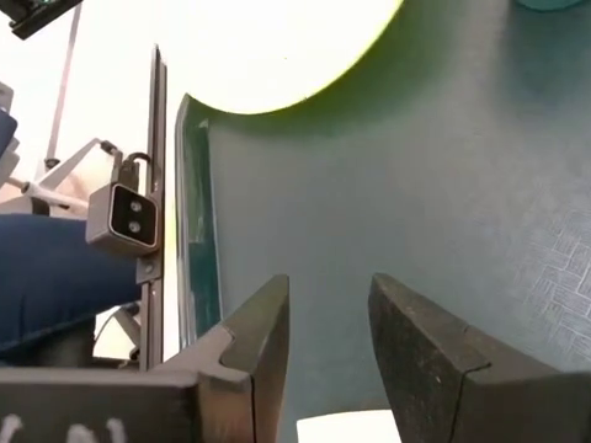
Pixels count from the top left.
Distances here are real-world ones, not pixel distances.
The distance separating the spot at pixel 349,35 and the spot at pixel 416,25 is roughly 0.05 meters.
In camera coordinates, the spot at pixel 237,240 has a depth of 0.30 meters.
Of the spot at pixel 349,35 and the spot at pixel 206,158, the lower depth value goes to the spot at pixel 349,35.
From the lens, the spot at pixel 416,25 is about 0.30 meters away.
The distance from the camera to the spot at pixel 585,155 exceeds that to the spot at pixel 437,414 by 0.15 meters.
